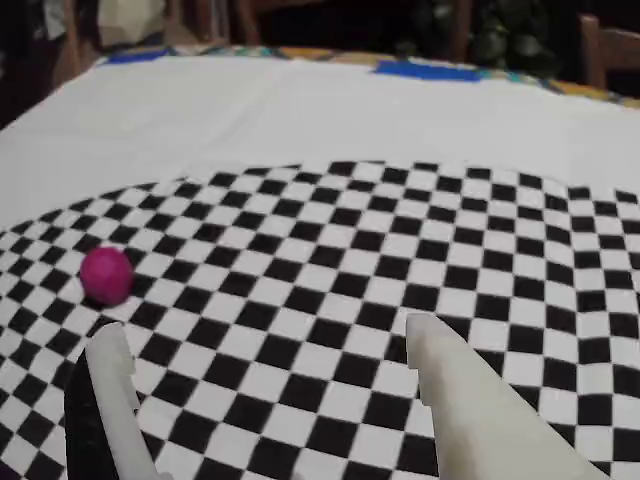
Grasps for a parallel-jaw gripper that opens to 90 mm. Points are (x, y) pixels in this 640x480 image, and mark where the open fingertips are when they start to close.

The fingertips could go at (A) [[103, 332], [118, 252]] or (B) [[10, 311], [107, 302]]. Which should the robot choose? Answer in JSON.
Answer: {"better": "A", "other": "finger_hits_object"}

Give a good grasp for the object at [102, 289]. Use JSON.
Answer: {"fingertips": [[61, 287], [167, 275]]}

